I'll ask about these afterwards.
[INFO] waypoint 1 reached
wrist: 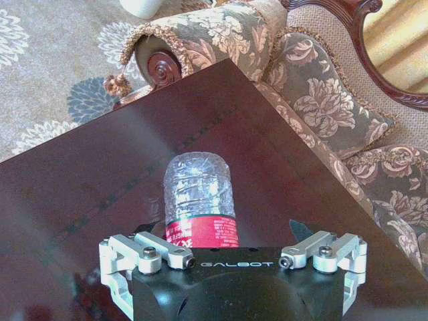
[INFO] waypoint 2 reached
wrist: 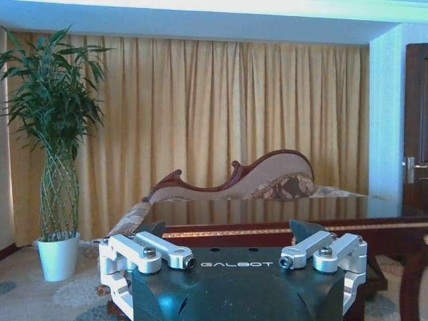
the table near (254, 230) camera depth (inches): 38.1
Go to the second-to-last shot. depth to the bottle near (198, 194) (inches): 8.5
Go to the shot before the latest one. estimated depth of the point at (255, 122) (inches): 15.8
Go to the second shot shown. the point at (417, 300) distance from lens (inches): 44.0
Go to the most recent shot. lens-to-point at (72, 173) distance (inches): 91.1
